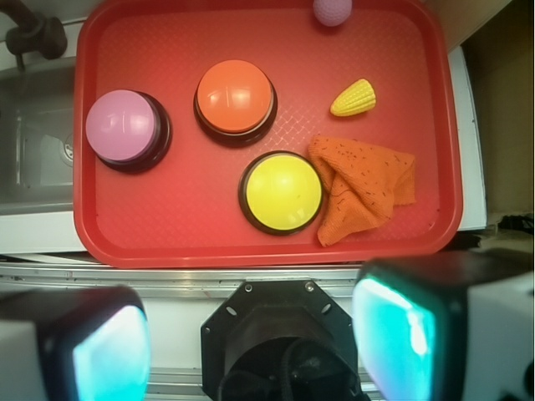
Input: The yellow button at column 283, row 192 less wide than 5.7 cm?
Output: No
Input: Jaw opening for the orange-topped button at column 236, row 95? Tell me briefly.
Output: I'd say 7.6 cm.
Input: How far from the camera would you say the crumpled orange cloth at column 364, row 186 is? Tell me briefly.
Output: The crumpled orange cloth at column 364, row 186 sits about 25.4 cm away.
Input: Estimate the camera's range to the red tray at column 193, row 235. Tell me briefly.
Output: It's roughly 28.8 cm from the lens.
